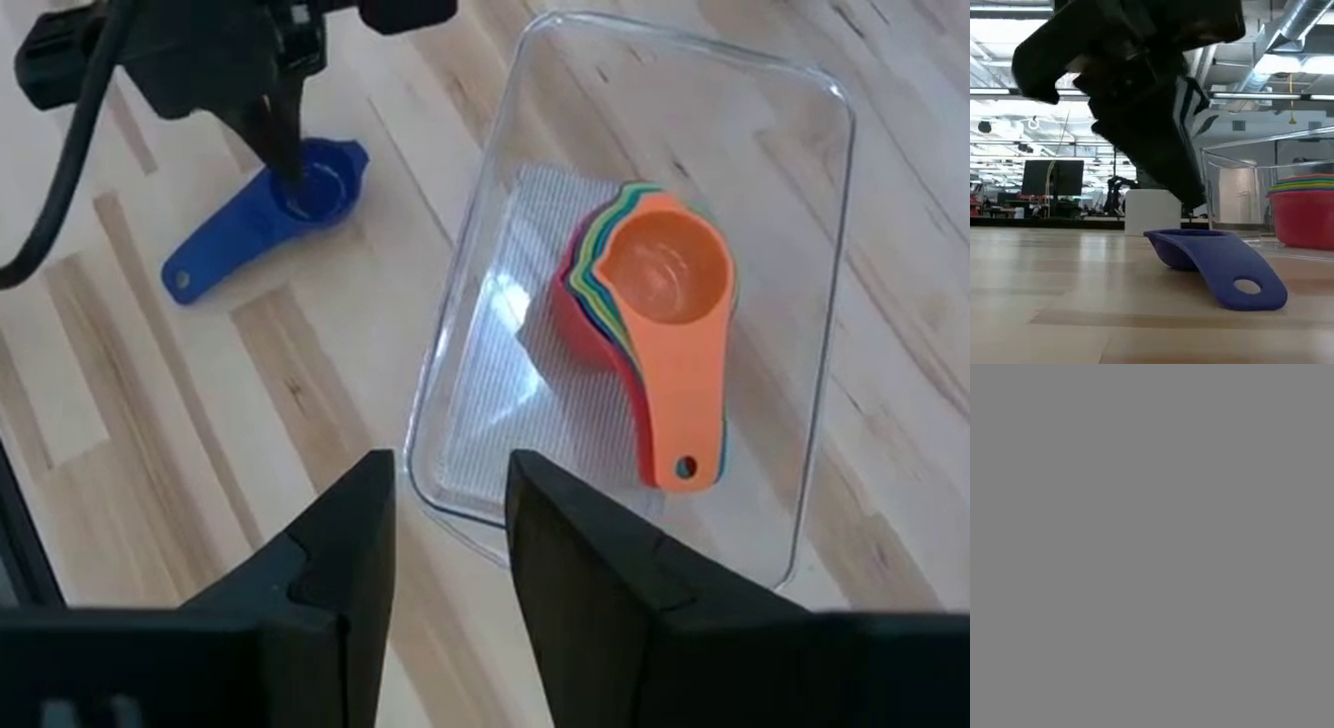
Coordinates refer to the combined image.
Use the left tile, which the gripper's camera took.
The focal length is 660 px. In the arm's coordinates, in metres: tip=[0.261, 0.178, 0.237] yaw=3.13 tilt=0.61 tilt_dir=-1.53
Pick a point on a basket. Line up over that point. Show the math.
Basket: pixel (809, 243)
Spot straight below the gripper: (427, 520)
Gap right in the image ≈ 0.227 m
Gap up in the image ≈ 0.161 m
Image right, in the arm's axes = (cos(yaw), sin(yaw)) = (cos(3.13), sin(3.13)) = (-1.000, 0.012)
Image up, in the arm's axes = (-sin(yaw), cos(yaw)) = (-0.012, -1.000)
Move = gap right × image right + gap up × image up = 0.227 × (-1.000, 0.012) + 0.161 × (-0.012, -1.000) = (-0.229, -0.158) m
Target = tip + move = (0.261, 0.178) + (-0.229, -0.158) = (0.032, 0.020) m
Distance to move = √((-0.229)² + (-0.158)²) = 0.278 m
Lined up before the move (within 0.02 m)? 0.278 ≥ 0.02, so no
